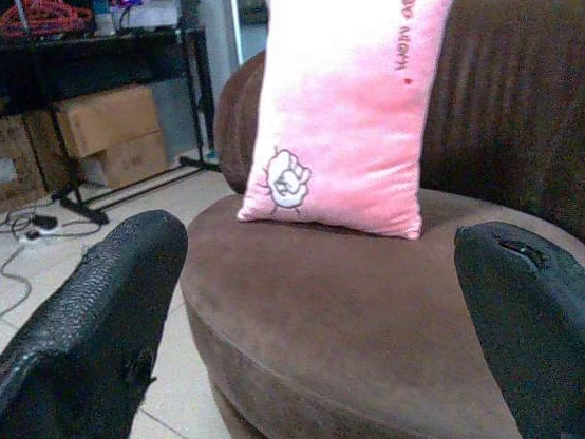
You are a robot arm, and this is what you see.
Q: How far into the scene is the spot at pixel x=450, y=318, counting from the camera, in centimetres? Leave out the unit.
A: 46.7
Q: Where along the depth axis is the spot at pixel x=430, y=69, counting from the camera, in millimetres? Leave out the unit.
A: 584
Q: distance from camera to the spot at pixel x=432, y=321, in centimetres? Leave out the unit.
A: 46.7
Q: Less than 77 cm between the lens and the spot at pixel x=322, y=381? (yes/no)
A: yes
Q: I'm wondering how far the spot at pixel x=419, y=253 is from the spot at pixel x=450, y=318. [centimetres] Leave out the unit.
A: 12.2
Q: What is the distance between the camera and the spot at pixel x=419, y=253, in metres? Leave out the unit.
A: 0.573
